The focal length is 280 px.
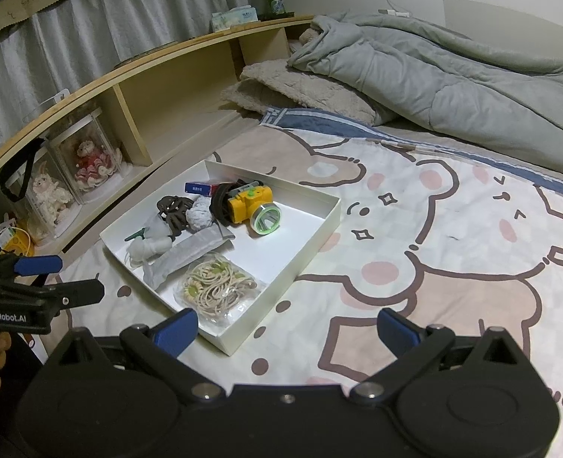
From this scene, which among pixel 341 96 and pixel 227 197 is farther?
pixel 341 96

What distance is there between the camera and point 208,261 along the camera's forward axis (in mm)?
373

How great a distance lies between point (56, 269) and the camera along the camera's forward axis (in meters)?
0.223

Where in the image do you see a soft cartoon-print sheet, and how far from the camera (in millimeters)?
(433, 244), 354 millimeters

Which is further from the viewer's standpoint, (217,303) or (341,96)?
(341,96)

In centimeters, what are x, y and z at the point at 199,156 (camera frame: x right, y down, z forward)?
(-22.1, -19.5, 71.0)

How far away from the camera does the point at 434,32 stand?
2.104 feet

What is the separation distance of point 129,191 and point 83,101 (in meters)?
0.276

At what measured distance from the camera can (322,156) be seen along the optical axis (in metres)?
0.580

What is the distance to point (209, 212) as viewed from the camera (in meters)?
0.446

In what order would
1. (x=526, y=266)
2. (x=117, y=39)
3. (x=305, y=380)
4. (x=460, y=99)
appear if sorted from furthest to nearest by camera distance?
1. (x=117, y=39)
2. (x=460, y=99)
3. (x=526, y=266)
4. (x=305, y=380)

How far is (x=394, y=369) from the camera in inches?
2.36

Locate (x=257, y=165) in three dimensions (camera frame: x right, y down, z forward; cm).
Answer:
(-5.3, -13.9, 59.9)

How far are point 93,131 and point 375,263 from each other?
74.2 cm

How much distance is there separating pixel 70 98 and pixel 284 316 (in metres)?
0.643

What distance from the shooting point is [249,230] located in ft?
1.462

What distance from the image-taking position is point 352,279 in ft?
1.120

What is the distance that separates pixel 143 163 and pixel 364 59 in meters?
0.655
